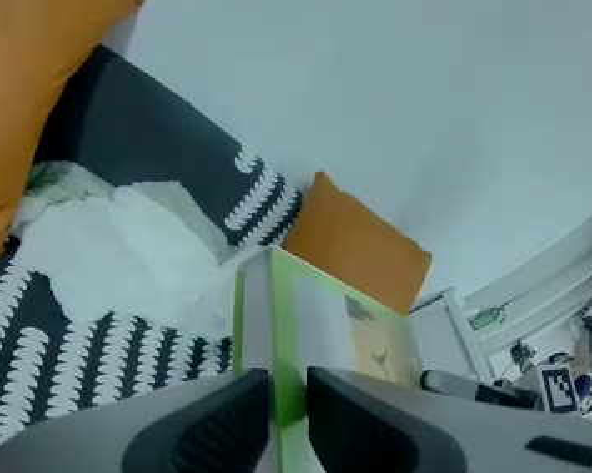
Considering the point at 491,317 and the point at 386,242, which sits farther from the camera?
the point at 491,317

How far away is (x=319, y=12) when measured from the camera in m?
0.391

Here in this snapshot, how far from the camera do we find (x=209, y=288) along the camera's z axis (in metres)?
0.518

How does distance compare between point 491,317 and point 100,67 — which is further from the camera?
point 491,317

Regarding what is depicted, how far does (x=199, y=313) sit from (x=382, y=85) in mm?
633

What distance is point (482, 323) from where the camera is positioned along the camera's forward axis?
1429 millimetres

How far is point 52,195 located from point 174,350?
1.218 ft

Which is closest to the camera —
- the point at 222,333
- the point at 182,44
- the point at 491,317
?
the point at 182,44

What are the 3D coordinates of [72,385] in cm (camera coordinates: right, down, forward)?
(-33.8, 22.6, 26.8)

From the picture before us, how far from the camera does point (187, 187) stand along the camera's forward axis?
0.492 m

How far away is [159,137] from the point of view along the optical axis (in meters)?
0.436

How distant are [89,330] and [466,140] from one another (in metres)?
0.950

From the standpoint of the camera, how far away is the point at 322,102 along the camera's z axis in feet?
1.690

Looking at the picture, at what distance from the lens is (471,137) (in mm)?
596

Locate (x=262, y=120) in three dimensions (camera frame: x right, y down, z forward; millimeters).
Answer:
(-72, -257, 528)

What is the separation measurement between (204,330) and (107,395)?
231 millimetres

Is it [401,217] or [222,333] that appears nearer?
[222,333]

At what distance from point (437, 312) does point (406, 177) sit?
849 millimetres

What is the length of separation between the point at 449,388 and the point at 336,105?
0.547m

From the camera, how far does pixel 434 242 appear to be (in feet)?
2.900

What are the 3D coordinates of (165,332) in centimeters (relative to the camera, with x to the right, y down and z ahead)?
(-25.3, 18.7, 43.8)

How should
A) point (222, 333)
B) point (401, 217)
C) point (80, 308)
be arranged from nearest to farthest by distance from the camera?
point (80, 308), point (222, 333), point (401, 217)

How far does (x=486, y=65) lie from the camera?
0.462 m
